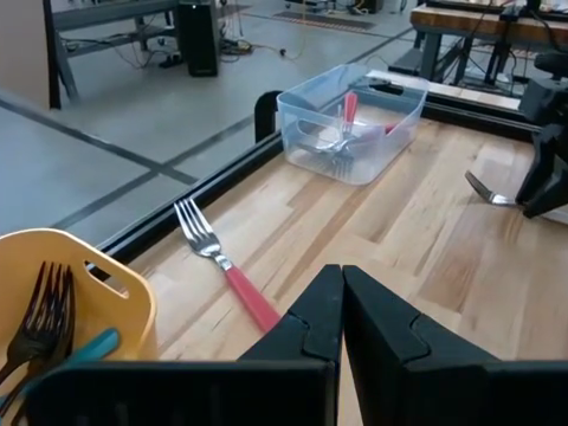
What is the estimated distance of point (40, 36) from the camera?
269.5cm

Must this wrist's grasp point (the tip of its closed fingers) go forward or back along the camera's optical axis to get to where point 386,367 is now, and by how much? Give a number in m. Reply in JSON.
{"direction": "back", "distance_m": 0.044}

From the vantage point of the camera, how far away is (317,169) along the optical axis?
47.5 centimetres

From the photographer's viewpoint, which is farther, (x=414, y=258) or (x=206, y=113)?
(x=206, y=113)

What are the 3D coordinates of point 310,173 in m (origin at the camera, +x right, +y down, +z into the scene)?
(0.034, -0.049, 0.479)

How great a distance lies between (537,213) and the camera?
0.393 meters

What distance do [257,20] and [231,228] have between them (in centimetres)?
532.9

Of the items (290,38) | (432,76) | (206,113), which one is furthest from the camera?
(290,38)

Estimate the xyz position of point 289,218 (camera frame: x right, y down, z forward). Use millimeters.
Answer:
(6, 6, 406)

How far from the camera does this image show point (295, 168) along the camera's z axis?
487 millimetres

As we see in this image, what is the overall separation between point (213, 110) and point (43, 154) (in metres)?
1.108

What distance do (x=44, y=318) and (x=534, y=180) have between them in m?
0.473

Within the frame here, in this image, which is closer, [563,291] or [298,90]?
[563,291]

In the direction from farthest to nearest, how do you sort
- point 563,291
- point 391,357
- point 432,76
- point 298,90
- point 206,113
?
1. point 206,113
2. point 432,76
3. point 298,90
4. point 563,291
5. point 391,357

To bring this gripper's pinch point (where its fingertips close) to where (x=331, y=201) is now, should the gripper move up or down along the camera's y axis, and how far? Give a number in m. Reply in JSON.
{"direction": "up", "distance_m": 0.033}

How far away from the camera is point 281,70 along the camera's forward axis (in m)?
3.570

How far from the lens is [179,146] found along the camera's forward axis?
241.0 centimetres

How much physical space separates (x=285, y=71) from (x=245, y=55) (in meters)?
0.672

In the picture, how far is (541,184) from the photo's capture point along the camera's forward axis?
1.317ft

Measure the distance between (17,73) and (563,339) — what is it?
3.634 m

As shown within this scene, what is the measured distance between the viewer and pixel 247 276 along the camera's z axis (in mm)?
341

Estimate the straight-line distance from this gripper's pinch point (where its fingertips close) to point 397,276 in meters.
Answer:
0.247

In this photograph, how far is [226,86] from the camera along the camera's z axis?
324.4 centimetres

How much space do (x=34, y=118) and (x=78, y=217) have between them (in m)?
1.336

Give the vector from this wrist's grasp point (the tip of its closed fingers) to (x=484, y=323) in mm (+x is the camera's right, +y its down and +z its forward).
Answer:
(143, 68, 186)

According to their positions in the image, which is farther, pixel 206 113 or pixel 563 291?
pixel 206 113

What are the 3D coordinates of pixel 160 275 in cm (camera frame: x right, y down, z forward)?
(-10.8, 5.5, 34.4)
